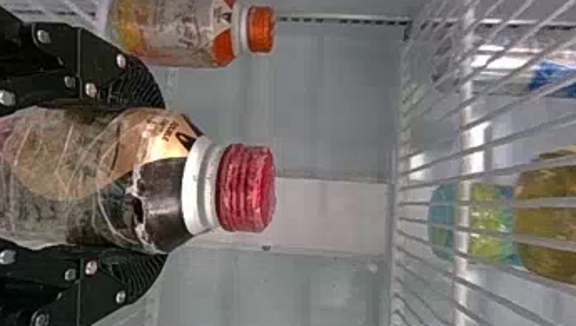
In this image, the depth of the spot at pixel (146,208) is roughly 5.5 inches.
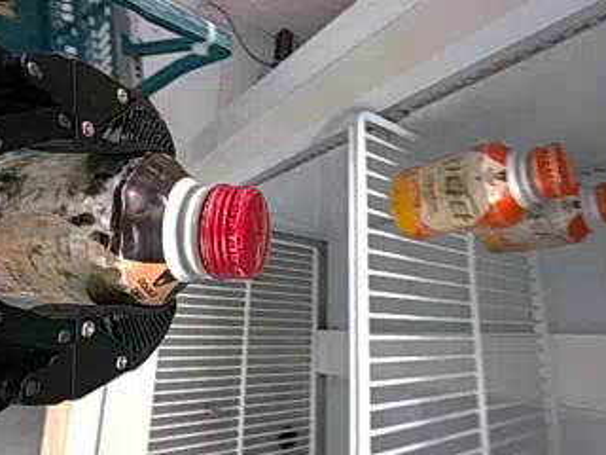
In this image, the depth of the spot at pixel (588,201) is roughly 14.4 inches.
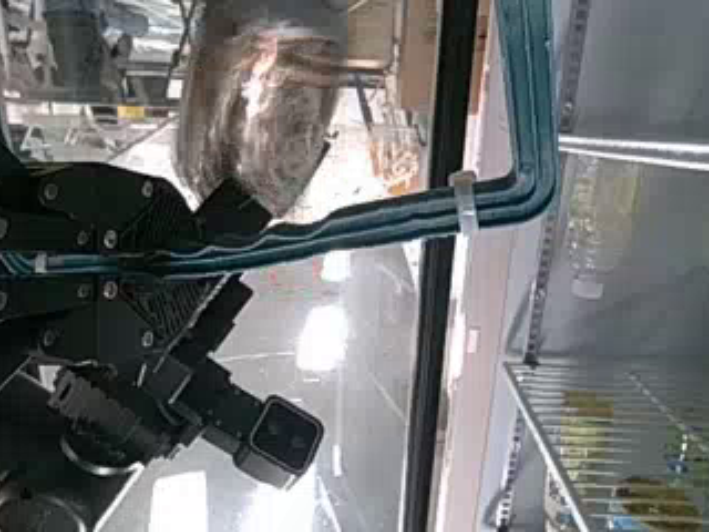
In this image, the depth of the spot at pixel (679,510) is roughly 15.2 inches.
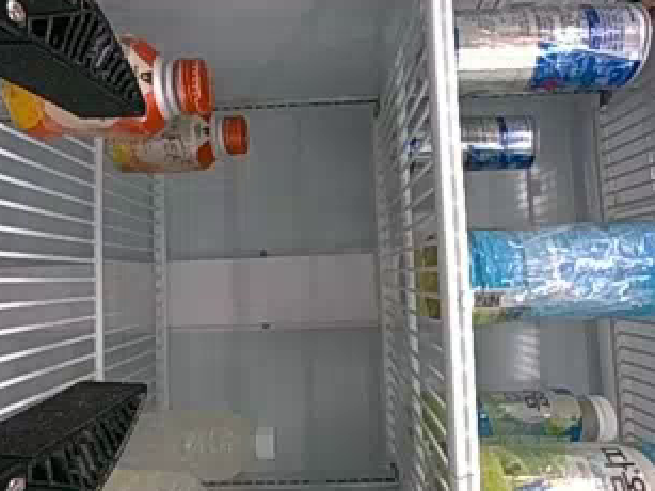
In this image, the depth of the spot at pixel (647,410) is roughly 21.4 inches.
